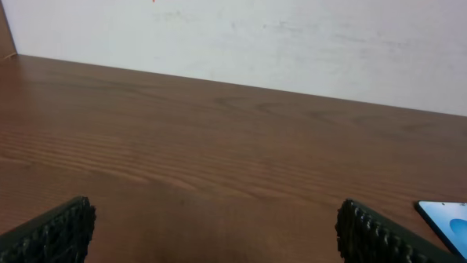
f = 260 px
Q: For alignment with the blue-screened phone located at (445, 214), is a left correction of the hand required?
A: Nope
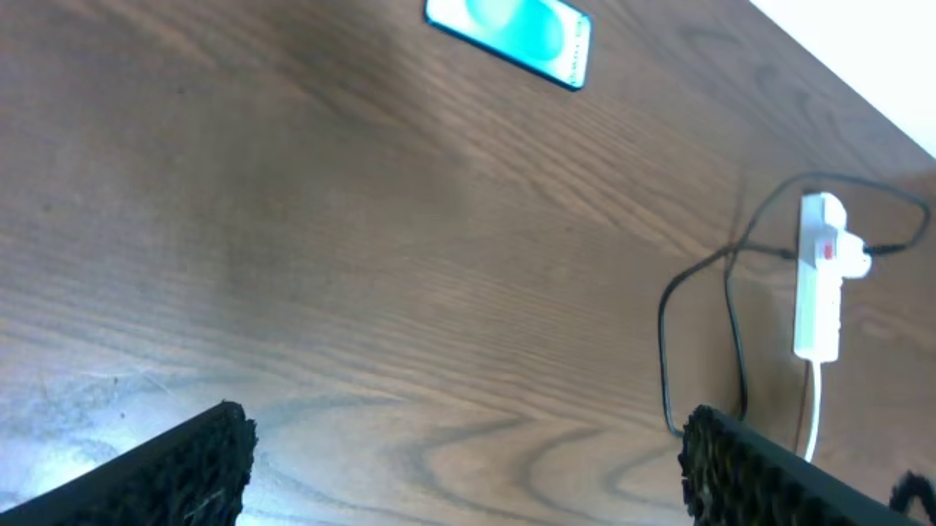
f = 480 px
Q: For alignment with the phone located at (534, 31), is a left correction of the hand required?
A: Nope
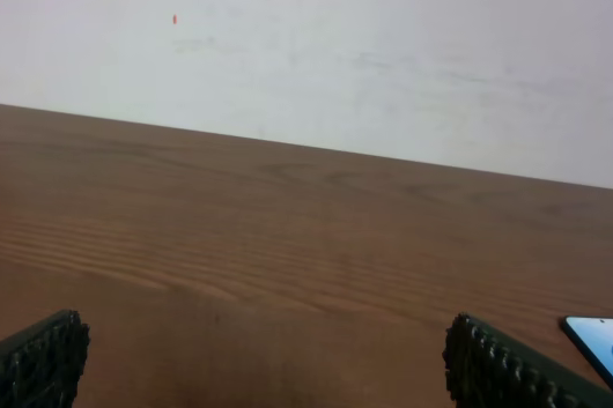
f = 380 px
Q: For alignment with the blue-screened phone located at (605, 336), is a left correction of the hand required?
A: Nope
